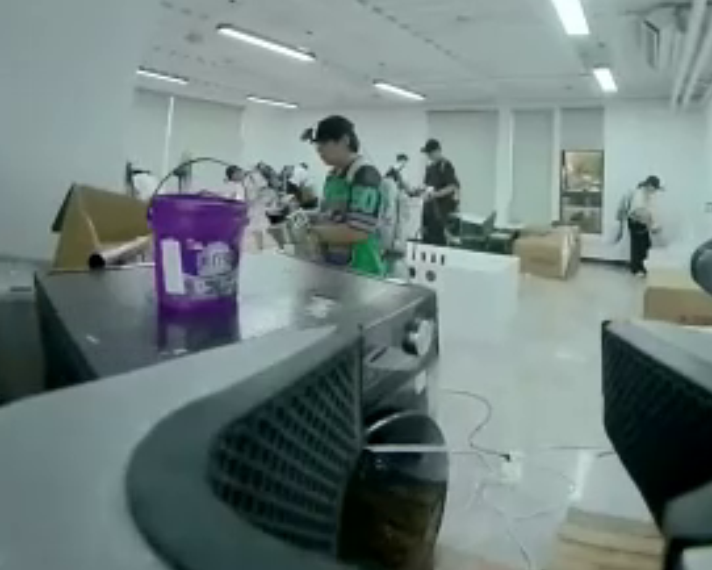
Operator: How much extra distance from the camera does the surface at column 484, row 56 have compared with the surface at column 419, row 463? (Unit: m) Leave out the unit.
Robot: 3.18
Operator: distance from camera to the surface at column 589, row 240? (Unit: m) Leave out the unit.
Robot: 4.29
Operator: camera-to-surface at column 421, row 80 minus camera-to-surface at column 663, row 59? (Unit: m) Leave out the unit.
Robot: 2.02
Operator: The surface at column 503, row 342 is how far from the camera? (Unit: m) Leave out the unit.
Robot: 3.19
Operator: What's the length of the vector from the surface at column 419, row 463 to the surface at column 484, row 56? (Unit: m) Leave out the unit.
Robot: 4.50
